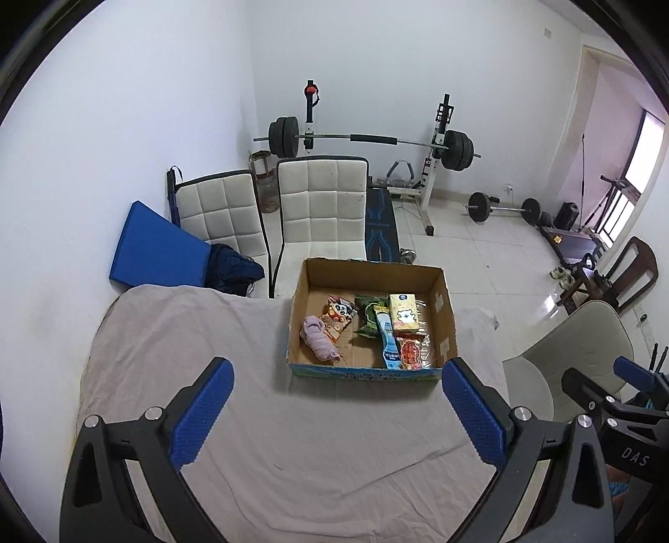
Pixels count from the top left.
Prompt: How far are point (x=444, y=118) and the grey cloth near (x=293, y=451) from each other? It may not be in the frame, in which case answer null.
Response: 199.0 centimetres

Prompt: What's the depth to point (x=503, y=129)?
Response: 158.6 centimetres

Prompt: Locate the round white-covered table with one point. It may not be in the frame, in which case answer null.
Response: null

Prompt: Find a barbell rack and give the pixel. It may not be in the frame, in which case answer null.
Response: (x=376, y=140)

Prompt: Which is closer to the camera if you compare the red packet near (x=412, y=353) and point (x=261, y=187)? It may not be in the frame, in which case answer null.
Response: The red packet near (x=412, y=353)

